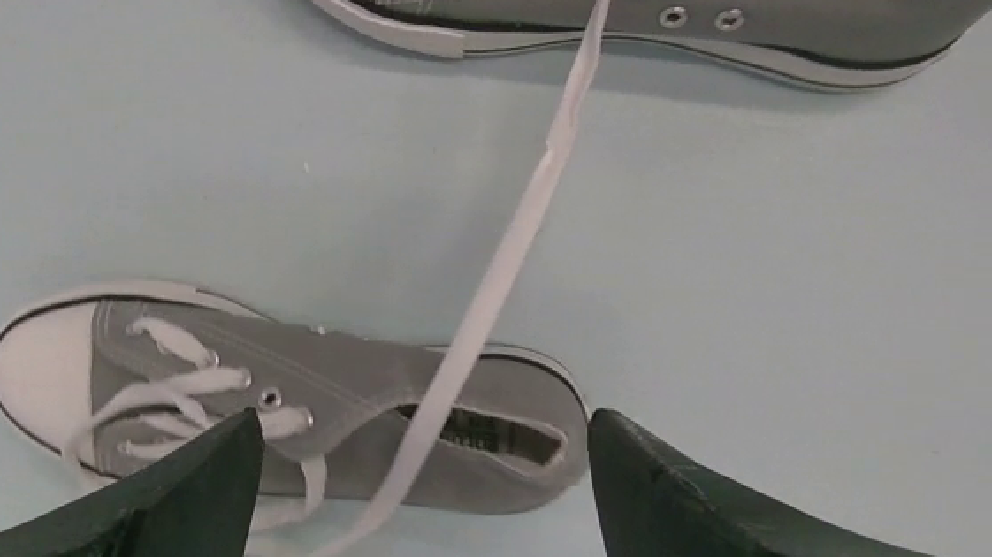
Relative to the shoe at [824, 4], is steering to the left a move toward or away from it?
away from
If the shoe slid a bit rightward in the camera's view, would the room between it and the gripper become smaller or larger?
larger
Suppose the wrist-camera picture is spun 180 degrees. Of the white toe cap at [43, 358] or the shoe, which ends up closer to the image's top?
the white toe cap
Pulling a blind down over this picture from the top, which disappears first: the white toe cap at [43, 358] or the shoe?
the shoe
